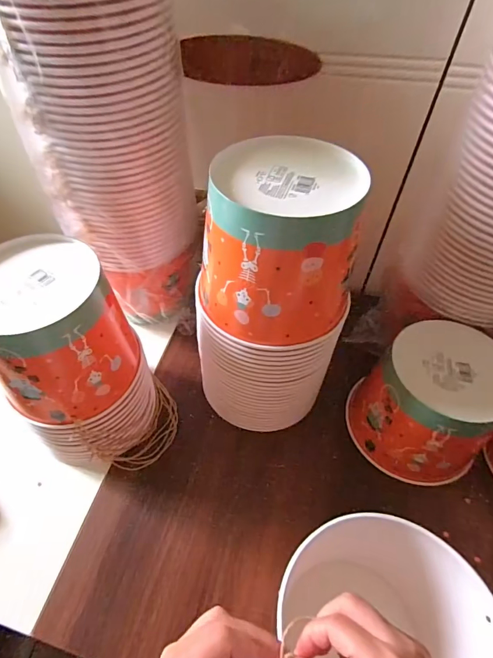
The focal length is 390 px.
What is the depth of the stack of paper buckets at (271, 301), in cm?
43.1
